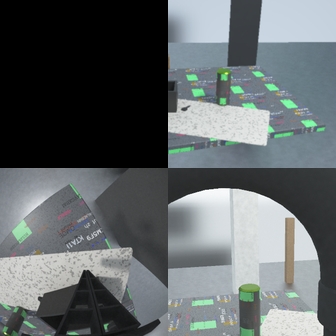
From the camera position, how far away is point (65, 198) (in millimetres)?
161

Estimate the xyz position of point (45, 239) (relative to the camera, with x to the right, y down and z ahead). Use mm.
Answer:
(-80, -26, 187)

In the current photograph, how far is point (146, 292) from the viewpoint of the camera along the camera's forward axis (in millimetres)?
1597

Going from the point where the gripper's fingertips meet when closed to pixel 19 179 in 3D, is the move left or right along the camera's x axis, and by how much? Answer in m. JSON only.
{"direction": "left", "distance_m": 0.825}

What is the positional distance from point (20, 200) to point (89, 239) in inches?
49.55

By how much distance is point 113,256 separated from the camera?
0.681ft

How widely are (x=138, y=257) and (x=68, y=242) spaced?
29.48 inches

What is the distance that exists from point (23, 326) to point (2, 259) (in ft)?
1.428

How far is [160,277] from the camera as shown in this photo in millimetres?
468

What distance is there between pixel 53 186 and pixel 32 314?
1.202 metres

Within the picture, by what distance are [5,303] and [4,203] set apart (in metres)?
1.353

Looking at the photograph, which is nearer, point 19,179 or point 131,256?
point 131,256

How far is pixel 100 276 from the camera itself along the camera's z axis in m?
0.224

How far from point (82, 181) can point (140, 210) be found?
86.1cm

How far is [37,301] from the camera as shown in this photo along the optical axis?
248 millimetres

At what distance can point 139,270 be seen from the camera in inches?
53.93

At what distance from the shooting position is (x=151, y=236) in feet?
1.322

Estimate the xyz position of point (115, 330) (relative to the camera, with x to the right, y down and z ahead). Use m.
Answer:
(0.025, 0.057, 0.051)

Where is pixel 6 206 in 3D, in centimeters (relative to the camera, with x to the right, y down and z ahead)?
(-105.6, -64.0, 89.5)

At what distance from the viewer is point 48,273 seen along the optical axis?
0.213m

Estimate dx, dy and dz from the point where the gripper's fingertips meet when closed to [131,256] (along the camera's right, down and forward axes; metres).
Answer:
(0.112, -0.025, 0.059)

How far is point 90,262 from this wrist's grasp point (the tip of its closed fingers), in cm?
5.9

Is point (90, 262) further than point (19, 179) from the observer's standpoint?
No
